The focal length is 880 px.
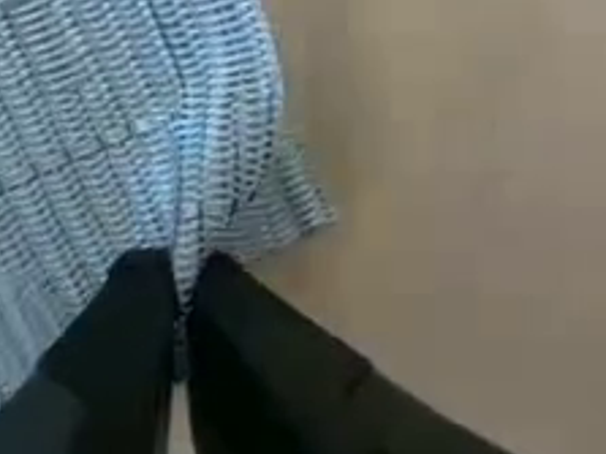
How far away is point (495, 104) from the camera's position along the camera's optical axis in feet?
0.460

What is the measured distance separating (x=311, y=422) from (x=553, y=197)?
0.286 feet

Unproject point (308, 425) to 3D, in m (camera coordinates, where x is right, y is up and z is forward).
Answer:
(0.000, -0.014, 0.068)

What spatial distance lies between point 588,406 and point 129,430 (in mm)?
102

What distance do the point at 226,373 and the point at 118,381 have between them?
0.57 inches

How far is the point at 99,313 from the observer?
8.5cm

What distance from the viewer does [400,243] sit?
0.138m

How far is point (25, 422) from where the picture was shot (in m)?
0.063

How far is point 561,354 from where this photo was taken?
149 mm

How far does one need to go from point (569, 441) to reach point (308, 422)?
0.301 feet

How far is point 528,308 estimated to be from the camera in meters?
0.146

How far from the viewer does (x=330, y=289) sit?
0.135 m

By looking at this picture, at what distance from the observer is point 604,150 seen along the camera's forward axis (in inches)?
5.79

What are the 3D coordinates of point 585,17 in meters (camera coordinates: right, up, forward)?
(0.041, 0.032, 0.143)

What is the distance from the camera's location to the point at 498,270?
5.68 inches

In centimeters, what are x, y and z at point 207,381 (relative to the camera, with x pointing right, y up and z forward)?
(-1.0, -1.6, 9.0)
